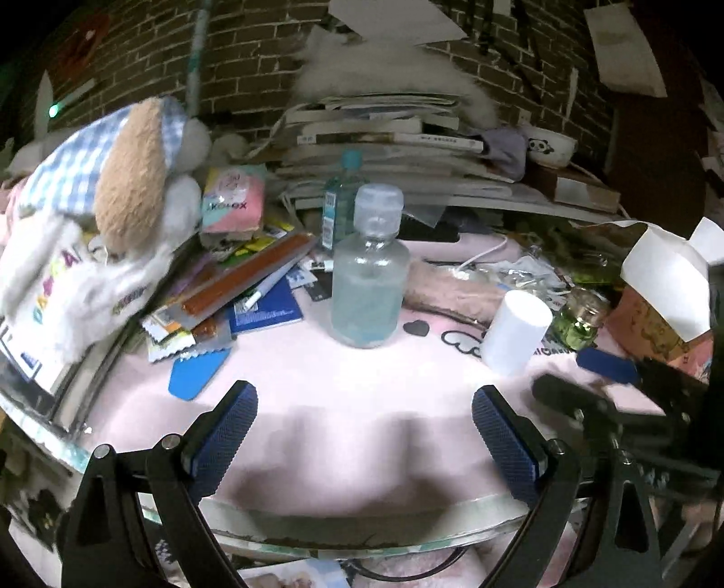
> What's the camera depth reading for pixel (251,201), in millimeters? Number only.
250
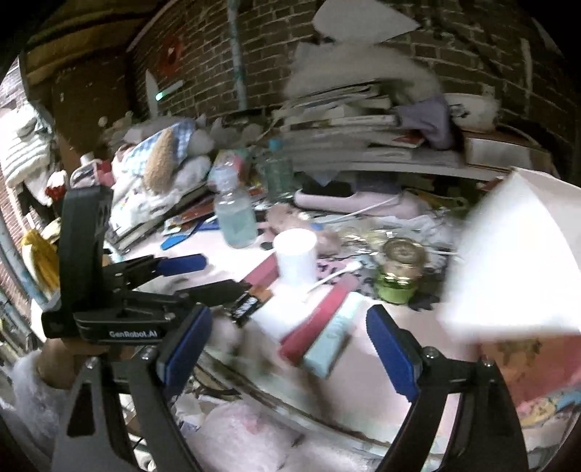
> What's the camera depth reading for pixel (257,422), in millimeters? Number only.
249
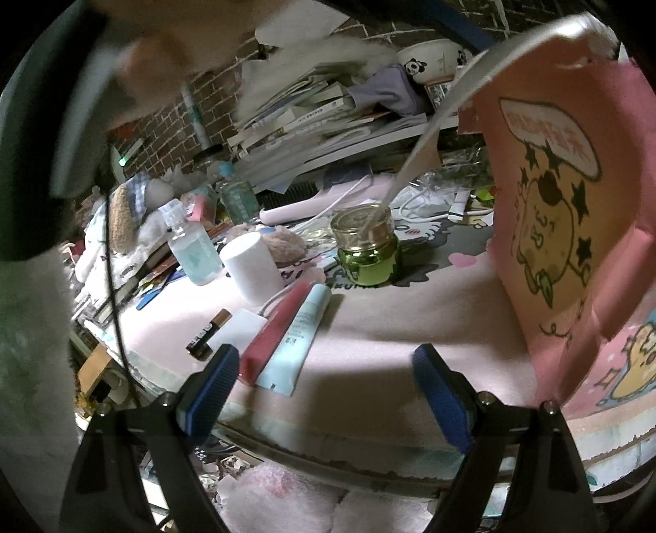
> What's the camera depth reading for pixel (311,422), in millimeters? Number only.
112
